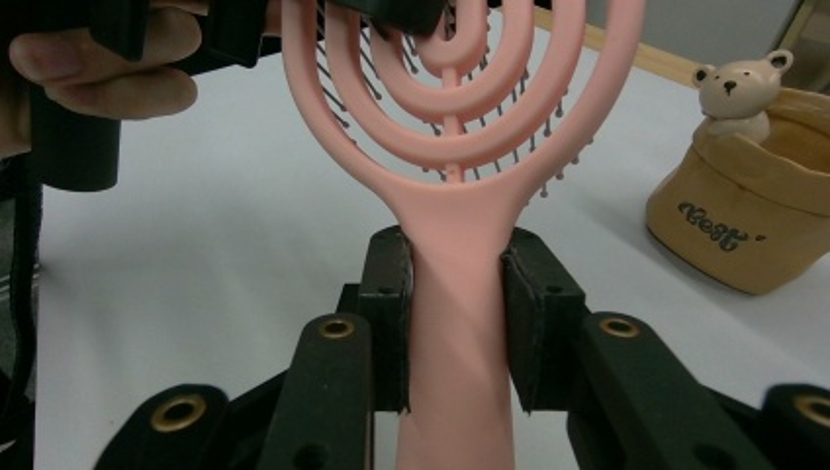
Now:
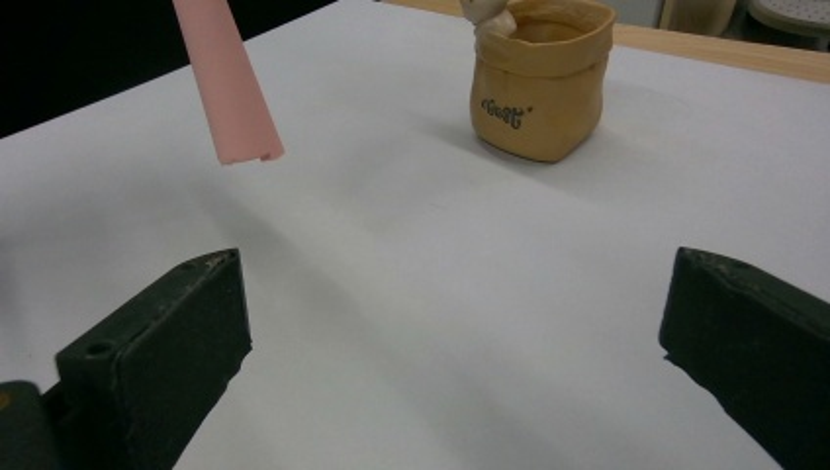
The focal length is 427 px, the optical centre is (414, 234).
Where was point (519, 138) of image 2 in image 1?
[724, 260]
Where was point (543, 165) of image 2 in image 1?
[737, 294]
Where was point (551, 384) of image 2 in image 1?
out of view
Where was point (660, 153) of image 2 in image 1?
out of view
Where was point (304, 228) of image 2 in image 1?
hidden
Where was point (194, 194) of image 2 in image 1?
[301, 228]
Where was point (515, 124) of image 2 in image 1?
[727, 246]
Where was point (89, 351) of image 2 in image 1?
on the gripper
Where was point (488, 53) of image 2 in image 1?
[722, 157]
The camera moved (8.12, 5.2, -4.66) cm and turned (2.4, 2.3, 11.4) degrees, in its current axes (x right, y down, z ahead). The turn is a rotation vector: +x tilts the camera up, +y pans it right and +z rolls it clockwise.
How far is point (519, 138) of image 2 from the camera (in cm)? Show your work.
In image 1: (724, 260)
Lens distortion: small
Corrected for the turn = (724, 260) rotated by (-2.4, -2.3, -11.4) degrees = (700, 218)
Shift in x = 700 - 519 = 181 px
Pixels from centre = 700 - 414 = 286 px
Depth = (focal length × move right - pixels from centre × move ahead) / shift = (427 × 8.12 - 286 × (-4.66)) / 181 = (3467.24 - (-1332.76)) / 181 = 4800 / 181 = 26.5 cm
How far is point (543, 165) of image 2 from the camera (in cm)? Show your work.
In image 1: (737, 294)
Lens distortion: small
Corrected for the turn = (737, 294) rotated by (-2.4, -2.3, -11.4) degrees = (719, 248)
Shift in x = 719 - 543 = 176 px
Pixels from centre = 719 - 414 = 305 px
Depth = (focal length × move right - pixels from centre × move ahead) / shift = (427 × 8.12 - 305 × (-4.66)) / 176 = (3467.24 - (-1421.3)) / 176 = 4888.54 / 176 = 27.8 cm
